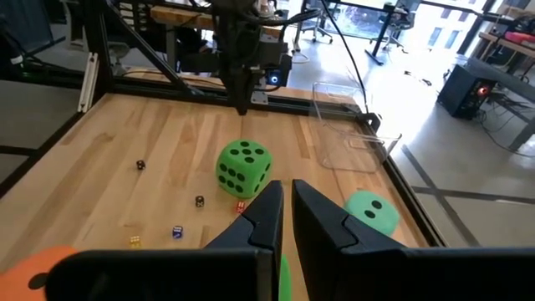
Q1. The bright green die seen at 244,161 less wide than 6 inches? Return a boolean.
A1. True

